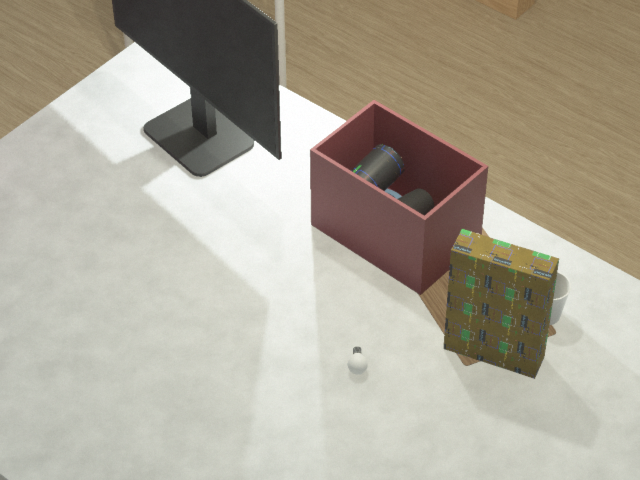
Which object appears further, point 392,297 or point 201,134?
point 201,134

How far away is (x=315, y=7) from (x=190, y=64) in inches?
73.69

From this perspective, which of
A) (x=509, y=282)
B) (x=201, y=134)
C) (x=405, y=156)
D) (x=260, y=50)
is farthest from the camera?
(x=201, y=134)

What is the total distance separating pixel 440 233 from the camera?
3174mm

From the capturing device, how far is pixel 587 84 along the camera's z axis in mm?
4964

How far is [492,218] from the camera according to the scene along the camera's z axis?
3399mm

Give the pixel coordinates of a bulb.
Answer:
(357, 362)

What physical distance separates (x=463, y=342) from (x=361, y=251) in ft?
1.074

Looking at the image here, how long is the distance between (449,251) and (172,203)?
617 millimetres

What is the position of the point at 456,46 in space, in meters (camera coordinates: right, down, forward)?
(0.435, -0.616, 5.093)

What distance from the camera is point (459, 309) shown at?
120.03 inches

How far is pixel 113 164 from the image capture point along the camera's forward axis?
3519 millimetres

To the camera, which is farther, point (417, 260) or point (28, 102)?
point (28, 102)

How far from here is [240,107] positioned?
333.7 cm

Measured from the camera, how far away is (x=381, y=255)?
3.265m

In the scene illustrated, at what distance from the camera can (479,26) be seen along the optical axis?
203.20 inches

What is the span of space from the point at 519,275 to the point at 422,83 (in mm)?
2131

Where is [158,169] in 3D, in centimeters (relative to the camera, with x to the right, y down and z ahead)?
(-35.4, -15.5, 350.8)
